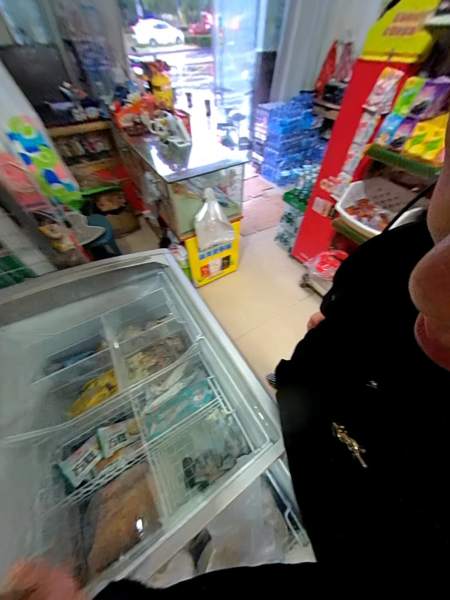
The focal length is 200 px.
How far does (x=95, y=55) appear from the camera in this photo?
122.9 centimetres

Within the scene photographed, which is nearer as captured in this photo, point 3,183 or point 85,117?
point 3,183

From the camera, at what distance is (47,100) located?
1.41 meters

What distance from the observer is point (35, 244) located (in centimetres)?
60.9

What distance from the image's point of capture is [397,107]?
0.80m

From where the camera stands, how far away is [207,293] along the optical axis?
1.83 meters

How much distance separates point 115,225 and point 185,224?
1.14 meters

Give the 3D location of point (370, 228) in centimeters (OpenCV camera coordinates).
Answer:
(81.9, -40.2, 114.8)

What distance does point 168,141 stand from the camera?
1422mm

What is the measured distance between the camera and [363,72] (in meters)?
0.92

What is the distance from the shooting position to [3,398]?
2.050 ft

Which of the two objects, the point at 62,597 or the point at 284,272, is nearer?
the point at 62,597

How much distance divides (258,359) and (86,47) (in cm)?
222.6

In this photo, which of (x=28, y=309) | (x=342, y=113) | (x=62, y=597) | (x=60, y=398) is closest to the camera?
(x=62, y=597)

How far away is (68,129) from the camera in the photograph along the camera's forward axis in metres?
1.56

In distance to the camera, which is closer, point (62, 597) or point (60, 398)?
point (62, 597)

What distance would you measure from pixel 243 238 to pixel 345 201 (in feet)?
3.73

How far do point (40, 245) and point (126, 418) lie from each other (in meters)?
0.64

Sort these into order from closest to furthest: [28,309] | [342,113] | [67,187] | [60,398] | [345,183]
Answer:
[67,187]
[28,309]
[60,398]
[342,113]
[345,183]

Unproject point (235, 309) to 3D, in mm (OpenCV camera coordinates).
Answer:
(94, 92, 1881)

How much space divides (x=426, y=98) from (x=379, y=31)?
367 mm

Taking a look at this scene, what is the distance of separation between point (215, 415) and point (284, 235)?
1847 millimetres

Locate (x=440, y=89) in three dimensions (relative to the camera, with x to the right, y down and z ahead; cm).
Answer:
(74.7, -73.3, 70.8)
